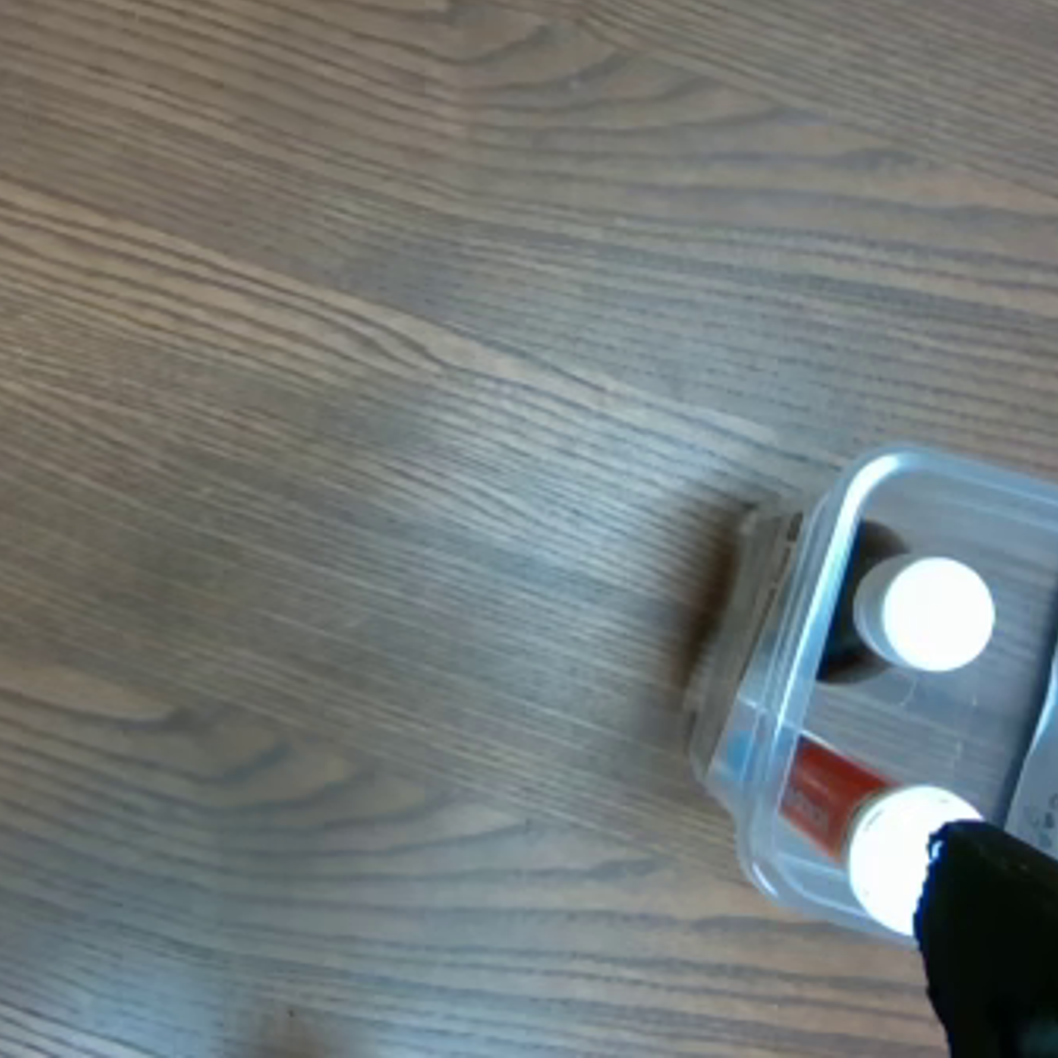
[INFO] object width the white cap seen at column 924, row 615 (cm): 4
